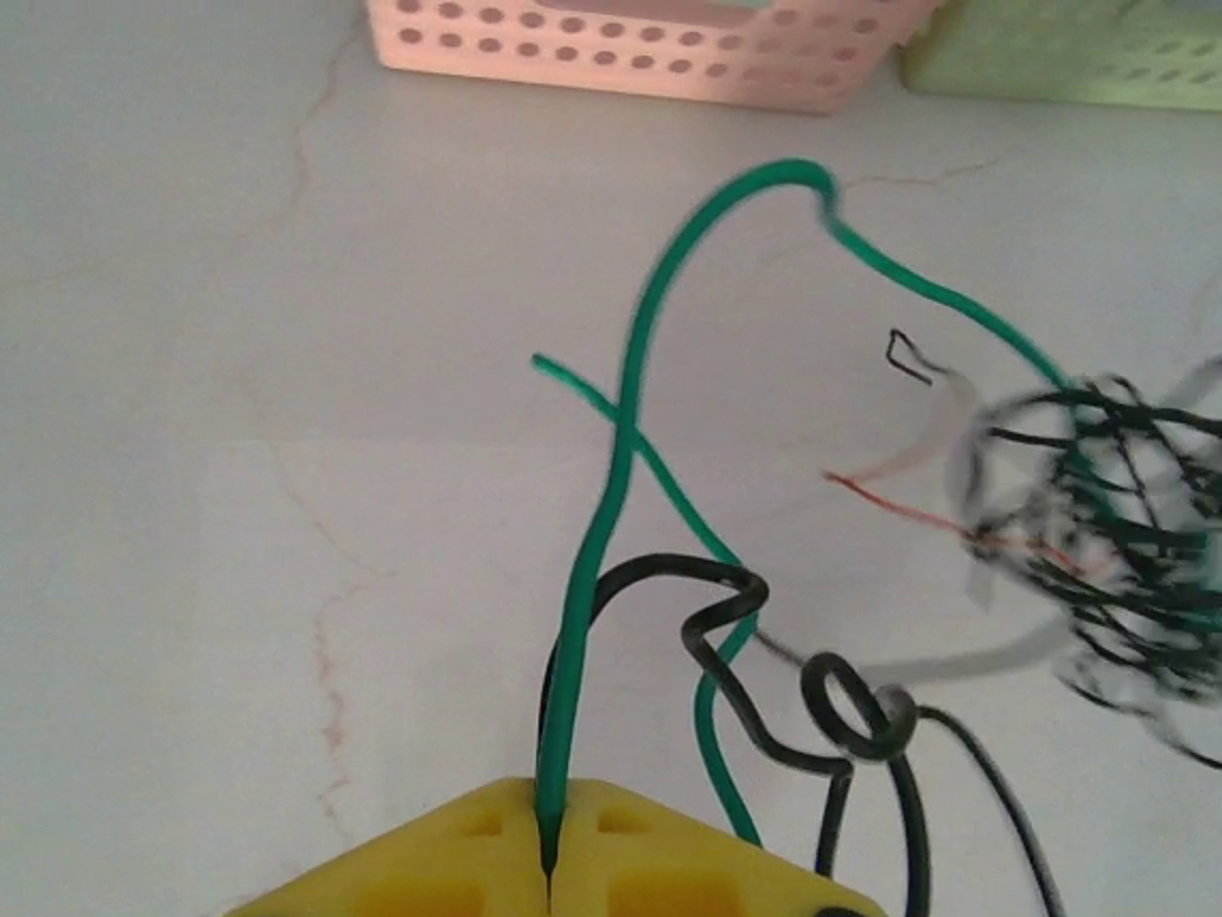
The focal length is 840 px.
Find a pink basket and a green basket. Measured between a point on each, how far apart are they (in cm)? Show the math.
Pink basket: at (791, 54), depth ≈ 30.9 cm
Green basket: at (1082, 52), depth ≈ 32.3 cm
Offset in the image plane ≈ 11.8 cm
Depth offset = 32.3 - 30.9 = 1.4 cm
Total distance = √(offset in the image plane² + depth offset²) = √(11.8² + 1.4²) = 11.9 cm
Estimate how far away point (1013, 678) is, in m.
0.31
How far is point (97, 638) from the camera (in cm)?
28.3
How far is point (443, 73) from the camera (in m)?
0.33
